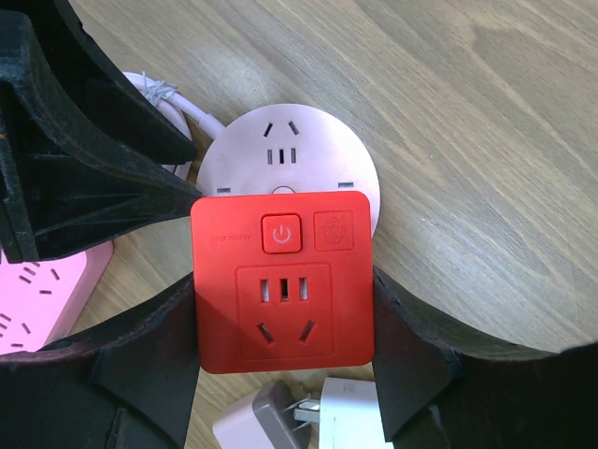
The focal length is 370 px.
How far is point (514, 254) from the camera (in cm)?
20.0
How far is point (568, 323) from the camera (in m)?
0.197
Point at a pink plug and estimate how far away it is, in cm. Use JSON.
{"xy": [44, 295], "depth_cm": 22.3}
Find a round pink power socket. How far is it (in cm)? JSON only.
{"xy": [281, 149], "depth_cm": 19.2}
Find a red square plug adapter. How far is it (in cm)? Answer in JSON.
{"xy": [283, 261], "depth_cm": 12.0}
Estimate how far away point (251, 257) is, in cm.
12.0
